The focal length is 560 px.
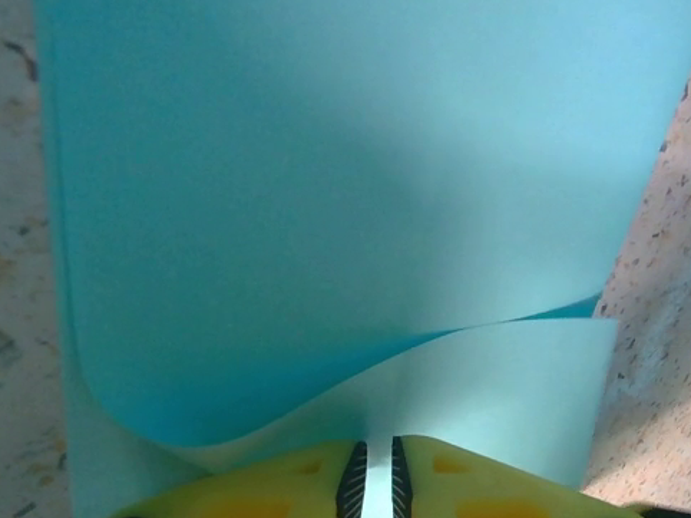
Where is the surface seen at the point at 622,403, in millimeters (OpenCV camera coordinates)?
(75, 39, 147)

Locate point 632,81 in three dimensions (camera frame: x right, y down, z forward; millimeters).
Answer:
(47, -29, 88)

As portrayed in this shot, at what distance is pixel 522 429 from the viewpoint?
0.120m

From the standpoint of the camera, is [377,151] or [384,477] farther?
[384,477]

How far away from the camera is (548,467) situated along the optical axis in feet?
0.445

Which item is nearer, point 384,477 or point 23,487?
point 23,487

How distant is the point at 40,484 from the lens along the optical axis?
64 mm

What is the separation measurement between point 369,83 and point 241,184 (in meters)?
0.019

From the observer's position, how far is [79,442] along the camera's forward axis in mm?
64

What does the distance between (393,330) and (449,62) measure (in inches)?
1.54

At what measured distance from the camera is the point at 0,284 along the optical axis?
0.171 feet

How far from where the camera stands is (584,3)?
75 millimetres

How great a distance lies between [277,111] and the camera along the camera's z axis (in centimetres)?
6.0

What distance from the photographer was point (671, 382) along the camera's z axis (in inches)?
6.34

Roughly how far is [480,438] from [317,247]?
0.063 meters

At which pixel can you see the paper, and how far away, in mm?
(337, 170), 67 mm

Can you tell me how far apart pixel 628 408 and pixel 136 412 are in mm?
136
